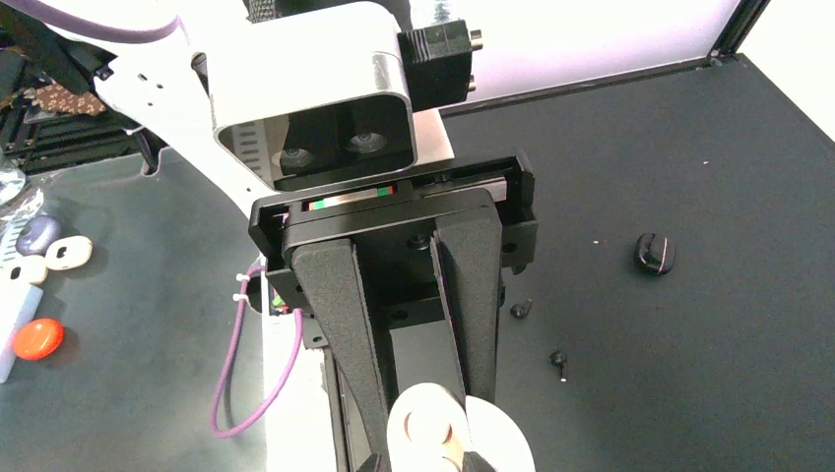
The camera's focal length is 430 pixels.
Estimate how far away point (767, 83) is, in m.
0.70
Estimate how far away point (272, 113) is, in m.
0.08
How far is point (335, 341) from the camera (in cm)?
13.1
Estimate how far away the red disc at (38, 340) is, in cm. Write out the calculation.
Real size ~ 5.0 cm
Edges: (38, 319), (38, 360)
Apparent size = 360 - 319 = 41 px
Distance from the camera = focal length * real size / apparent size = 430 * 5.0 / 41 = 52.4 cm
